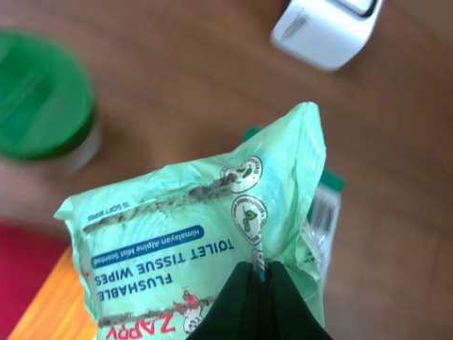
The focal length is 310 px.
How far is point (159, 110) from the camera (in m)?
0.27
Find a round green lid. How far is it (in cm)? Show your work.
Position in the image: (26, 94)
Edges: (26, 33), (26, 159)
Size in the image = 159 − 33 = 126 px
Actual size ≈ 6.6 cm
Distance = focal length × actual size ÷ size in the image = 310 × 6.6 ÷ 126 = 16.2 cm
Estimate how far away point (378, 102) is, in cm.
38.7
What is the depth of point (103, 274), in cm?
11.9
